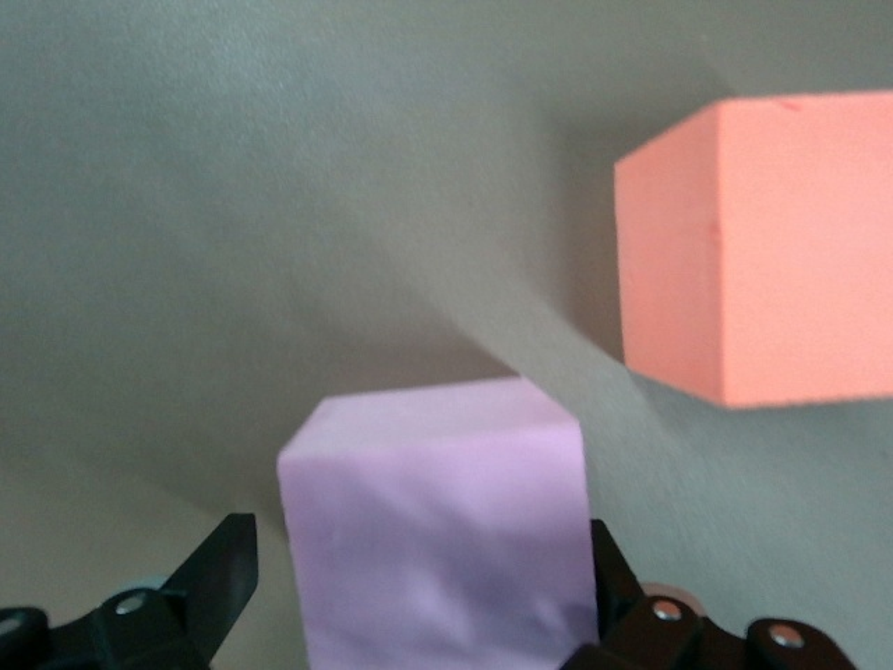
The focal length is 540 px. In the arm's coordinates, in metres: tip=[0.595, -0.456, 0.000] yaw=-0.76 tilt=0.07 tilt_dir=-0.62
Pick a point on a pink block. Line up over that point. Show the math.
Pink block: at (438, 531)
Spot straight below the gripper: (416, 545)
Error right in the image ≈ 0.005 m
Error up in the image ≈ 0.028 m
Image right, in the arm's axes = (cos(yaw), sin(yaw)) = (cos(-0.76), sin(-0.76)) = (0.725, -0.689)
Image up, in the arm's axes = (-sin(yaw), cos(yaw)) = (0.689, 0.725)
Move = error right × image right + error up × image up = 0.005 × (0.725, -0.689) + 0.028 × (0.689, 0.725) = (0.023, 0.017) m
Goal = tip + move = (0.595, -0.456) + (0.023, 0.017) = (0.618, -0.439) m
Length of the move = √(0.023² + 0.017²) = 0.029 m
Lined up before moving (within 0.02 m)? 0.029 ≥ 0.02, so no
